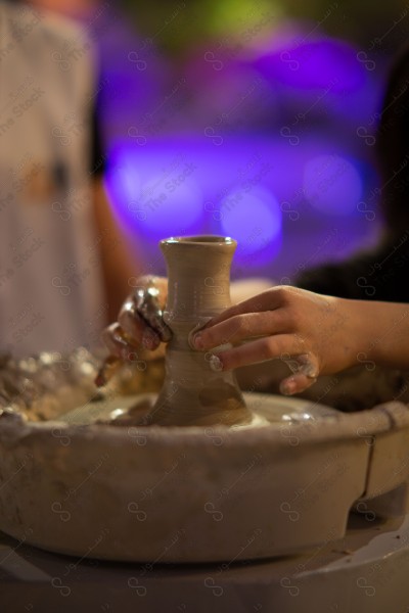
Query: Is the point at <277, 507> or the clay vase the nearer one? Reply in plain English.
Result: Closer: the point at <277, 507>
Query: Compute the depth of the point at <39, 455> in camera coordinates. I need it in centimeters. Reply in plain English.
Result: 86.6 centimetres from the camera.
Query: How far does the point at <224, 471> lie from the point of view of this shot? I need it in centimeters. Reply in plain English.
Result: The depth is 84.7 centimetres.
Query: How far away from the viewer does the point at <95, 509> sit? I need it in centimeters. Reply in plain English.
Result: Close to 87.2 centimetres.
Query: Checking: how far is the point at <95, 509> from the clay vase at <184, 320>? I need it in centimeters. Reply in plain English.
Result: approx 23.5 centimetres
